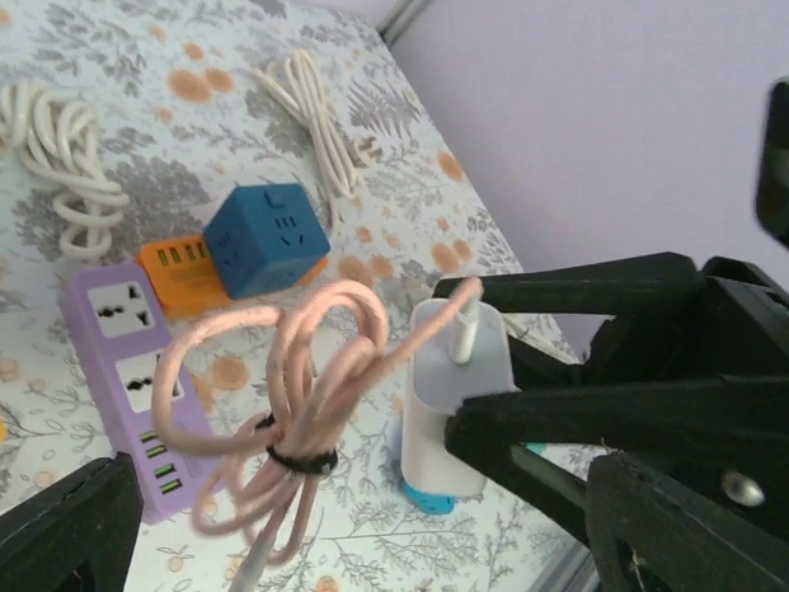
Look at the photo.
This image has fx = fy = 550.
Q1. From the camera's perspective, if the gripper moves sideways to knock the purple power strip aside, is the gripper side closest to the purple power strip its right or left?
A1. left

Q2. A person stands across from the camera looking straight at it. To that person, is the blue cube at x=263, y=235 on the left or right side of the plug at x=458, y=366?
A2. right

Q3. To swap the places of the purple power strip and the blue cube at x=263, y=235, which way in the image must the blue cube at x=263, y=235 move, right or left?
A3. left

